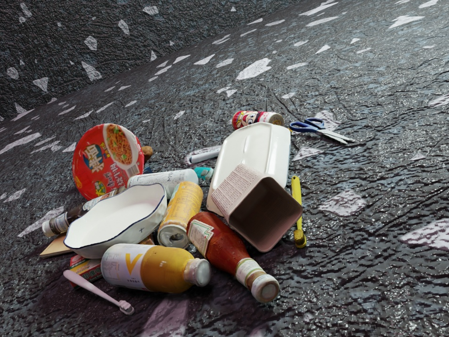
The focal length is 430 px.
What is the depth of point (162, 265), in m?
0.613
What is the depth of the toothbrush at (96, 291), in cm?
68.3
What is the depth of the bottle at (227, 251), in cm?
61.2
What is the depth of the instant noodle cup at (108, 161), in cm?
102.0
